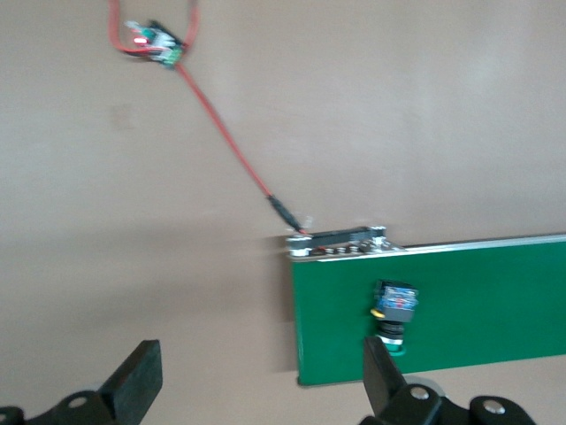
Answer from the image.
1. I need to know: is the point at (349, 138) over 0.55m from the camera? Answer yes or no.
no
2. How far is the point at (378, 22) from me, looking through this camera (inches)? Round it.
17in
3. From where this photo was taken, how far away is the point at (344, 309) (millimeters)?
395mm
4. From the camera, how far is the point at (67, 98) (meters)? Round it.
0.40m
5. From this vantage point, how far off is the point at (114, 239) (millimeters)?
428mm
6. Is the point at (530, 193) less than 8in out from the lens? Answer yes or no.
no
